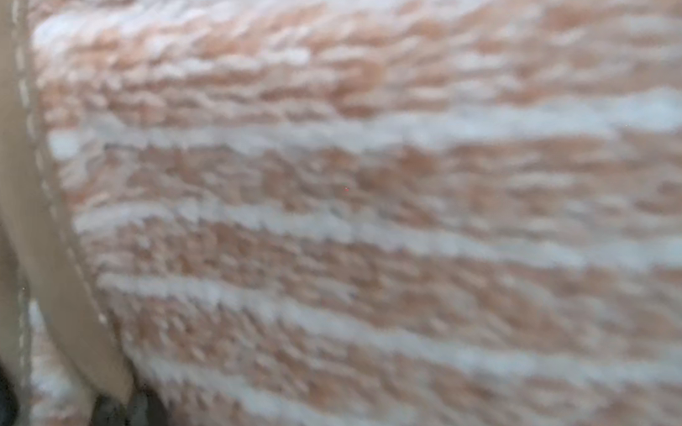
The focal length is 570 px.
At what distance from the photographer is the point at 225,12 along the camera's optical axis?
82mm

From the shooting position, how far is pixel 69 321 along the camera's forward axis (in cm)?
9.0

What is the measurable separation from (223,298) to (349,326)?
0.062 feet

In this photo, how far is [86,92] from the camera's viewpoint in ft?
0.266

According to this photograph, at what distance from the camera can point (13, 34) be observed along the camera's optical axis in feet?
0.259

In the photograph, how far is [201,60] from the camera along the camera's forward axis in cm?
8.1

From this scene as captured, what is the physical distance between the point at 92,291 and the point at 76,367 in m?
0.014

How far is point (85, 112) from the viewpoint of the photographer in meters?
0.082

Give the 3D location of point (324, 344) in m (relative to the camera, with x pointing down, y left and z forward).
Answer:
(0.018, 0.004, 0.093)

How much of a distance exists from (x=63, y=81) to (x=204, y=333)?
0.143 ft

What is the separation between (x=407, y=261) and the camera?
0.091 m

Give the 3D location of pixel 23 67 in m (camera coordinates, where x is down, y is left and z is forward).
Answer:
(-0.021, 0.050, 0.080)

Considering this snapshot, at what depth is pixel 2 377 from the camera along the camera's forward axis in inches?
3.72

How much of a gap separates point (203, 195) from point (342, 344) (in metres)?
0.029

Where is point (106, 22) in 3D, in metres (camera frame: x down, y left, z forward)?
(-0.027, 0.035, 0.079)

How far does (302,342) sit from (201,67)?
4.2cm

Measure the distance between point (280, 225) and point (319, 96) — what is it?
0.019 meters

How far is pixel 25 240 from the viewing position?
86 millimetres
